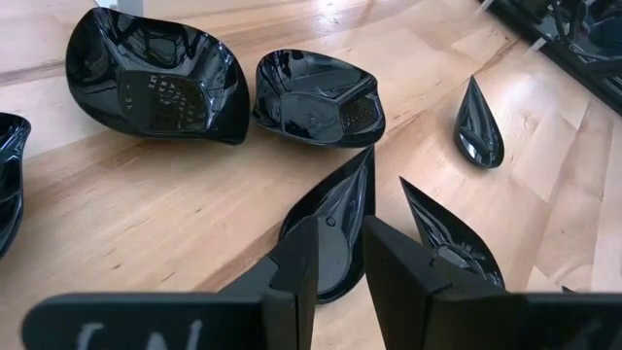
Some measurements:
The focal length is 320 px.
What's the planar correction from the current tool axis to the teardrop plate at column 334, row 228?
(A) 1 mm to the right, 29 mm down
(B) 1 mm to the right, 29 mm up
(A)
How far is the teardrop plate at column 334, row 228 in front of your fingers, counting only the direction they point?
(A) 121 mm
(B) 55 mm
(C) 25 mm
(B)
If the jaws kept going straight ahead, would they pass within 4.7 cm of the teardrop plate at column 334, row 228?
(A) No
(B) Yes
(B)
